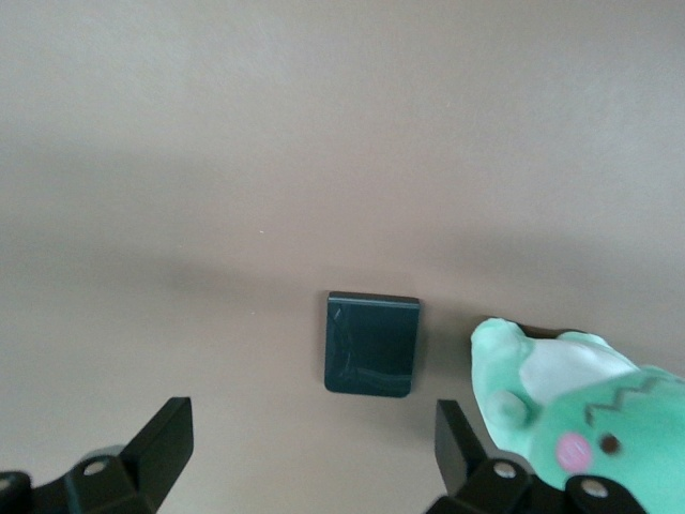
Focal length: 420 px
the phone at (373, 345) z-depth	33 centimeters.
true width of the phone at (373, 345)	7 centimeters.
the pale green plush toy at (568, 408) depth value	20 centimeters.
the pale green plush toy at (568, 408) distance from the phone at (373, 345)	16 centimeters.
